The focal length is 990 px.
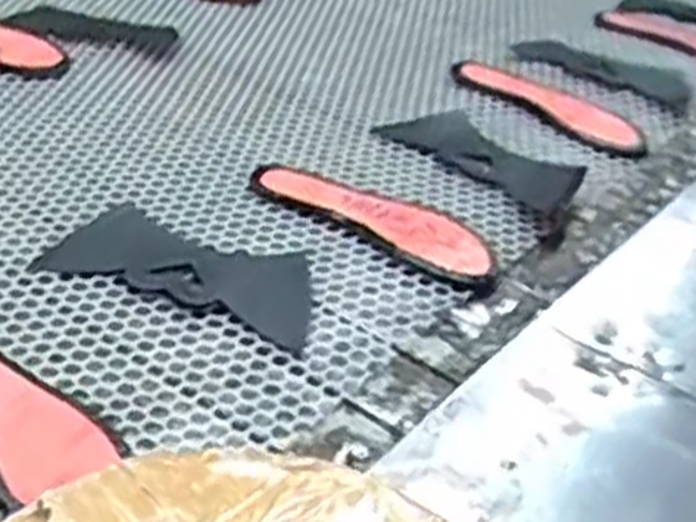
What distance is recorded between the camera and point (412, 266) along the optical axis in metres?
0.750

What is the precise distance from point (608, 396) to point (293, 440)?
0.201 metres

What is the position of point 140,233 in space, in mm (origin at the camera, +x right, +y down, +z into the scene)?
(-161, -22, 759)

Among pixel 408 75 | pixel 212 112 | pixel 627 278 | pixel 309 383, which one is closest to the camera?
pixel 309 383

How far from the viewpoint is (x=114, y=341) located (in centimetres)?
66.2

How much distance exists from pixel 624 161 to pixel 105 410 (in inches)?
22.57

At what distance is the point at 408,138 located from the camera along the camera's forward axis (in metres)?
0.931

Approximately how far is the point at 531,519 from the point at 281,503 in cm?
16.7

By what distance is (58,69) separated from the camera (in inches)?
38.56

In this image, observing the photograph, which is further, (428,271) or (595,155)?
(595,155)

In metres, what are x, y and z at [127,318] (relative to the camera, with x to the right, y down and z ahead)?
(-0.155, 0.040, 0.683)

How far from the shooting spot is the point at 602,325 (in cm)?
68.5

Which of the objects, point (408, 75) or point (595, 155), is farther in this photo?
point (408, 75)

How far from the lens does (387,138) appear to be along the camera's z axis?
0.935 metres

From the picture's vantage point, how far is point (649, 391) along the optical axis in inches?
25.02

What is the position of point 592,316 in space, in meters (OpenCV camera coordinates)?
(0.168, 0.038, 0.689)

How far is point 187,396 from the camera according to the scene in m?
0.625

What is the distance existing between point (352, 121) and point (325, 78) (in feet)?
0.294

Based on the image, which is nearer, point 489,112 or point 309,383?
point 309,383

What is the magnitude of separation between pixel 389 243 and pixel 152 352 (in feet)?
0.710

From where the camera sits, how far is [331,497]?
445 mm

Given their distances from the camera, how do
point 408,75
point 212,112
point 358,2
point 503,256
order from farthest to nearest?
1. point 358,2
2. point 408,75
3. point 212,112
4. point 503,256

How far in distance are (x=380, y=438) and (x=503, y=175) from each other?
354mm
